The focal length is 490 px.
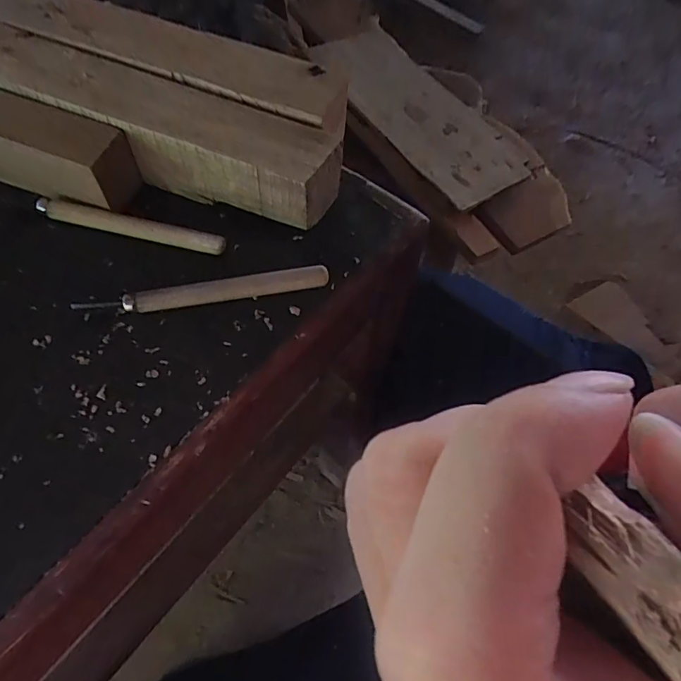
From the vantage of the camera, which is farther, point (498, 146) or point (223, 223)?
point (498, 146)

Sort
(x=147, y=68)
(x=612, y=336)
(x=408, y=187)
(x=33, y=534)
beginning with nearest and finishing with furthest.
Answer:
(x=33, y=534)
(x=147, y=68)
(x=408, y=187)
(x=612, y=336)

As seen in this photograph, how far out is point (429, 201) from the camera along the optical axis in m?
0.62

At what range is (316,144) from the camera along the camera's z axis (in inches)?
10.50

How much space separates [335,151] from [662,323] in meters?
1.19

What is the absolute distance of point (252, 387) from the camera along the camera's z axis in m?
0.24

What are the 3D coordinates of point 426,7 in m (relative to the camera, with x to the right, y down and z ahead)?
(0.237, -0.923, 1.355)

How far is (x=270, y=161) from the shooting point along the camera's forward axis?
255mm

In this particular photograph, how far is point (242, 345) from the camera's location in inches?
10.04

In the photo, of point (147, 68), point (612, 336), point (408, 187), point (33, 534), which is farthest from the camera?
point (612, 336)

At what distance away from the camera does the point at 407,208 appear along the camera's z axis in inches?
12.07

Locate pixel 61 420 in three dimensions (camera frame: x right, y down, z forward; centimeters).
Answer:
(-13.1, 3.8, 23.0)

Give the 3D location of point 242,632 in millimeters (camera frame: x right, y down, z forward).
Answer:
(-160, 480, 802)

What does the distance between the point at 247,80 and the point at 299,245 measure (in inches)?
3.92

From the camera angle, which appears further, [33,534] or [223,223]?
[223,223]

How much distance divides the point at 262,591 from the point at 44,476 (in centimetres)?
72.1

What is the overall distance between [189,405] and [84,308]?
3.00 inches

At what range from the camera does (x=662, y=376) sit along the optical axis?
3.491 ft

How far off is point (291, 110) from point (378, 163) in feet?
1.34

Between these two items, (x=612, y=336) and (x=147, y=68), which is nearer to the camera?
(x=147, y=68)

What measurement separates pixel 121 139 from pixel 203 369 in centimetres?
13.7

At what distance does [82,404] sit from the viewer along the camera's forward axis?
0.769ft

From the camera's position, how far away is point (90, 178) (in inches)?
10.18
